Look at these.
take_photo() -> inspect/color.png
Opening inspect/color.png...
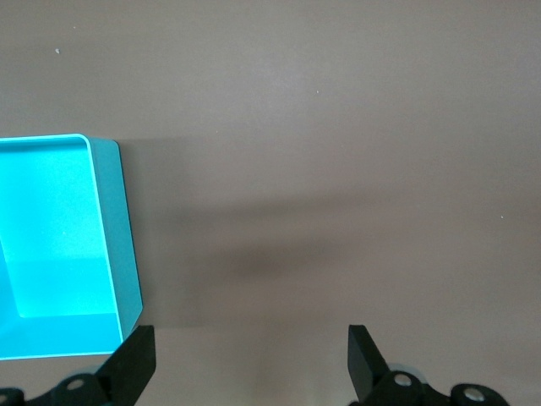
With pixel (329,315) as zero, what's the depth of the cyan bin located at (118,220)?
-88 mm
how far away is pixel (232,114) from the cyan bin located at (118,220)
237 mm
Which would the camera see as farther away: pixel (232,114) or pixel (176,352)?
pixel (176,352)
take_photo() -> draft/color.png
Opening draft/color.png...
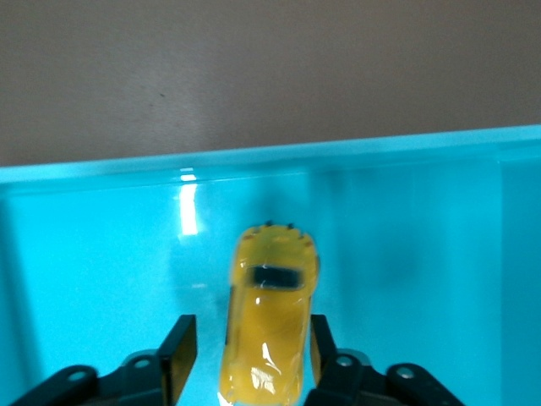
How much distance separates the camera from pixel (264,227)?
170 mm
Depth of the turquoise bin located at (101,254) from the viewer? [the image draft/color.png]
188 mm
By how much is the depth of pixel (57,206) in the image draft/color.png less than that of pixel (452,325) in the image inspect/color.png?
408 mm
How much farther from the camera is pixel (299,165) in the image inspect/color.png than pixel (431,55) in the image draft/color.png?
337 mm
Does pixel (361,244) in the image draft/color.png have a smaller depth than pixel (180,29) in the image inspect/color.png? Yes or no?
yes
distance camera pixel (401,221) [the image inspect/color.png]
545 mm
